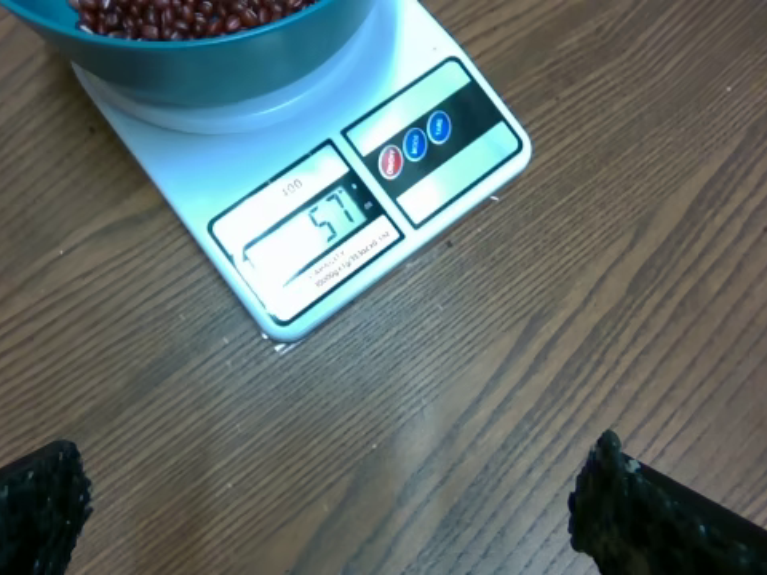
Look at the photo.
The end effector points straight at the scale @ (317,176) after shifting 1.1 centimeters to the left and 1.6 centimeters up.
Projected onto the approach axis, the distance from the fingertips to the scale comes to 15.6 centimeters.
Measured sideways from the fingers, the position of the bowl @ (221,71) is 3.9 centimeters to the left.
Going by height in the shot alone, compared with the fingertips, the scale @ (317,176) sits higher.
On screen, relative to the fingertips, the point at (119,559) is lower.
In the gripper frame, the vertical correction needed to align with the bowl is 6.2 centimeters up.
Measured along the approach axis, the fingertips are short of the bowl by 11.0 centimeters.
